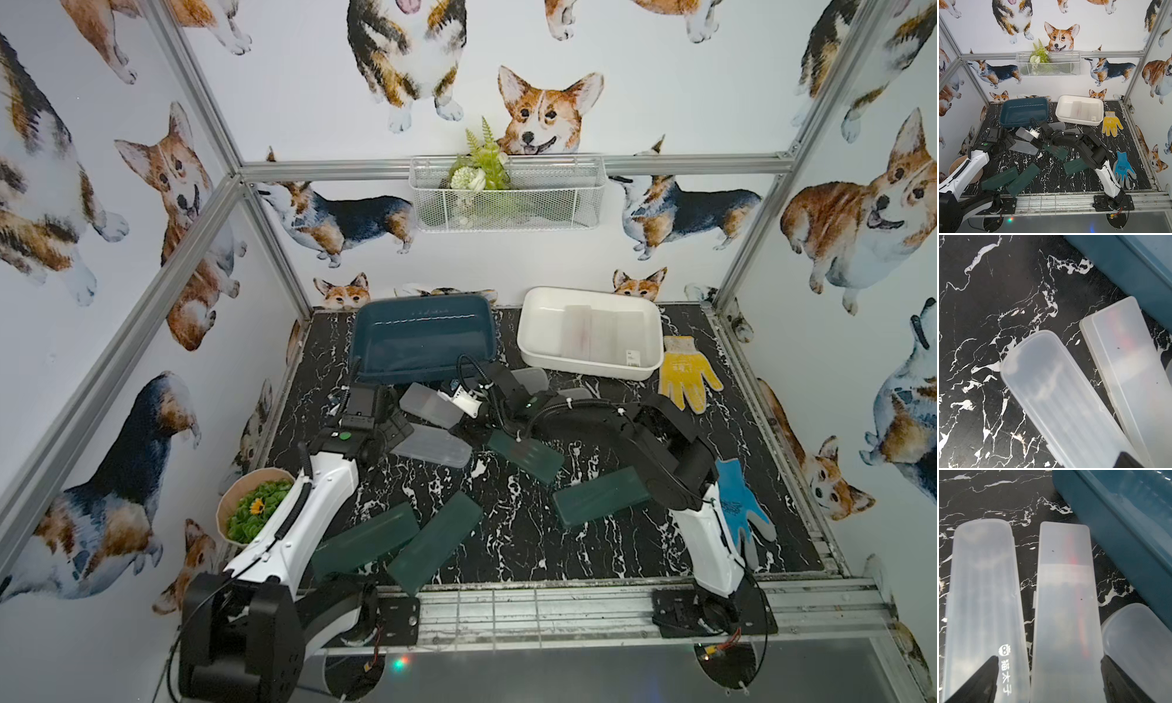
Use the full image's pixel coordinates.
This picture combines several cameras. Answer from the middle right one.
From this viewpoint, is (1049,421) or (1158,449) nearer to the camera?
(1049,421)

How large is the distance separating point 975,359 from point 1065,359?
0.098 meters

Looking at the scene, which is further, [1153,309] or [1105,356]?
[1153,309]

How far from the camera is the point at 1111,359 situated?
0.220m

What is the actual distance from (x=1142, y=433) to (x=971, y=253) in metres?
0.269

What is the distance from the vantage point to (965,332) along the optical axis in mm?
181

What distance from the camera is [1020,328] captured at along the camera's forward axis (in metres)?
0.204

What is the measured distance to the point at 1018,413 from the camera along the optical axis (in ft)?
0.639

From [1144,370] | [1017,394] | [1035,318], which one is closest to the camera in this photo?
[1017,394]

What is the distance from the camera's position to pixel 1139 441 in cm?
22.8

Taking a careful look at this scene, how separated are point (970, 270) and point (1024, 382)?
12.6 centimetres

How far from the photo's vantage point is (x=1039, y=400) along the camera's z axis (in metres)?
0.197

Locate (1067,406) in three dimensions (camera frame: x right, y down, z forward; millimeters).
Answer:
(12, 58, 209)

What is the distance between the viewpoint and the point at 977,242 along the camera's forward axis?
195 millimetres

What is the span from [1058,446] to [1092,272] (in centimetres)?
20.2

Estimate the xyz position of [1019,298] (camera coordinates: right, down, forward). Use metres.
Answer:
(-0.043, -0.056, 0.207)

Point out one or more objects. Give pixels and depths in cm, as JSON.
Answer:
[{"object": "blue box", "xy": [1168, 297], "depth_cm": 21.5}]

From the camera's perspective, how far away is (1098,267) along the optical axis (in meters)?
0.237
